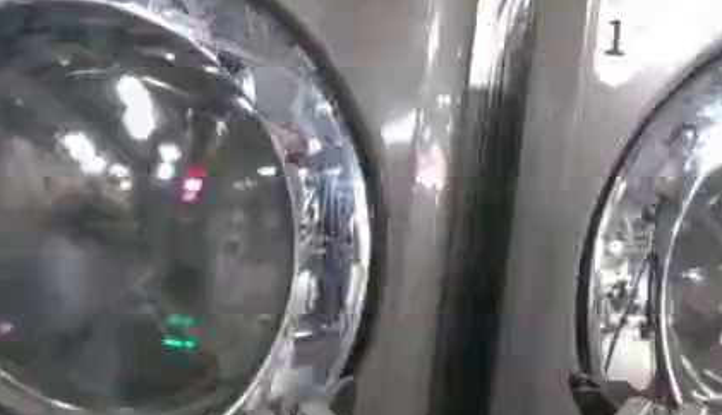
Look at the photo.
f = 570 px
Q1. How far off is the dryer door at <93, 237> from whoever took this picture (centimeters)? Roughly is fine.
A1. 62 cm

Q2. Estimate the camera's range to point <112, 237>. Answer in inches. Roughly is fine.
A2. 24 in

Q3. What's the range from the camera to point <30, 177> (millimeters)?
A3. 620 mm

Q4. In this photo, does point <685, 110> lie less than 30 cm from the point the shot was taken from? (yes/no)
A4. No

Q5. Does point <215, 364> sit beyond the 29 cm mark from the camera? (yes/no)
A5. Yes

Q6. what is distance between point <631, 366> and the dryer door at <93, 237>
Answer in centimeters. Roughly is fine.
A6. 54 cm

